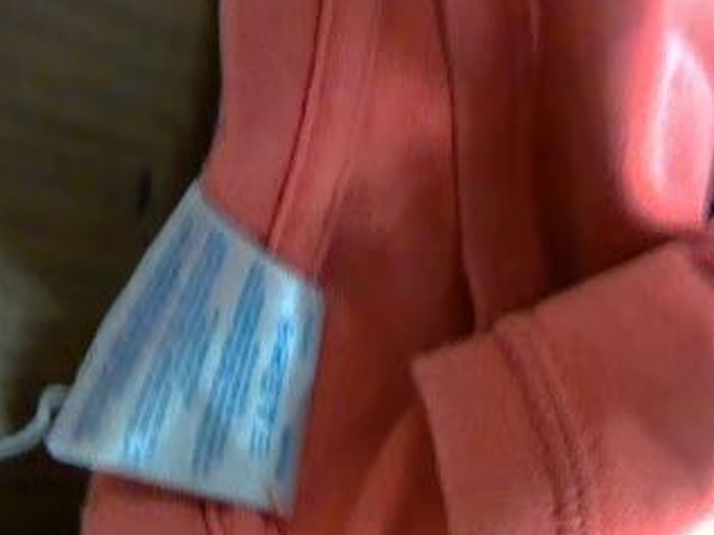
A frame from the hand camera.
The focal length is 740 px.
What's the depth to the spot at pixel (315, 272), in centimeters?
10.7 cm

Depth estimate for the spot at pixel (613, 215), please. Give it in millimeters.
117 mm

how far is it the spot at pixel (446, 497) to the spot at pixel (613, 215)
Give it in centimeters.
5.4 cm

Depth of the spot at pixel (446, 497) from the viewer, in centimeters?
9.3 cm

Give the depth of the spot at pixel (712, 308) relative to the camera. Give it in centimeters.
10.3 cm

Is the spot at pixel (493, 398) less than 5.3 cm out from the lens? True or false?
False

